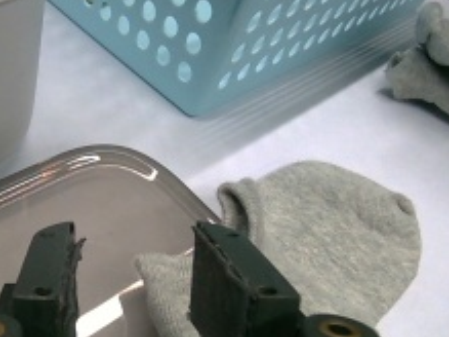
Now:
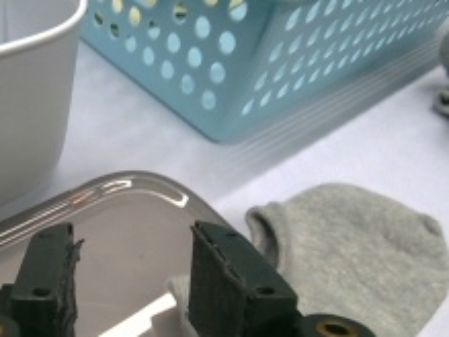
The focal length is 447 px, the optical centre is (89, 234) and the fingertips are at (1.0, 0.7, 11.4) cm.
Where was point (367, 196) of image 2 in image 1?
[342, 174]
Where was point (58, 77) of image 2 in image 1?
[24, 41]
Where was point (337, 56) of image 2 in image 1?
[317, 29]
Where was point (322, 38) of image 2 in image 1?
[303, 9]
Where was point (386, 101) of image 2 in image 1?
[364, 79]
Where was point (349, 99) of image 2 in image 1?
[328, 76]
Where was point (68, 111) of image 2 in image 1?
[35, 79]
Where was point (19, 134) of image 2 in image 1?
out of view
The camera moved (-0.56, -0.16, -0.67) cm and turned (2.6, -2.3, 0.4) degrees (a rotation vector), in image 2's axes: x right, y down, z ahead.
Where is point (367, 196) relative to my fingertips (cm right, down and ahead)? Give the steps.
Match in image 1: (342, 174)
Lens distortion: small
With the camera's turn undone = (342, 174) rotated by (-2.6, 2.3, -0.4) degrees = (364, 191)
Disparity in y = 191 − 196 = -5 px, too small to triangulate
Estimated depth ≈ 21.4 cm
Right of the camera ≈ 13.5 cm
Down from the camera ≈ -1.8 cm
Offset = (right, down, depth) − fingertips = (13.5, -1.8, 21.4) − (1.0, 0.7, 11.4) = (12.5, -2.5, 10.0) cm
Between the fingers? no
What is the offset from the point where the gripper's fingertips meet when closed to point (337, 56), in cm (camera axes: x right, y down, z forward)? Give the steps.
Match in image 1: (317, 29)
Lens distortion: small
With the camera's turn undone = (317, 29) rotated by (-2.6, 2.3, -0.4) degrees = (334, 47)
Disparity in y = 47 − 56 = -9 px, too small to triangulate
Estimated depth ≈ 25.4 cm
Right of the camera ≈ 14.3 cm
Down from the camera ≈ -10.2 cm
Offset = (right, down, depth) − fingertips = (14.3, -10.2, 25.4) − (1.0, 0.7, 11.4) = (13.3, -10.9, 14.0) cm
Between the fingers? no
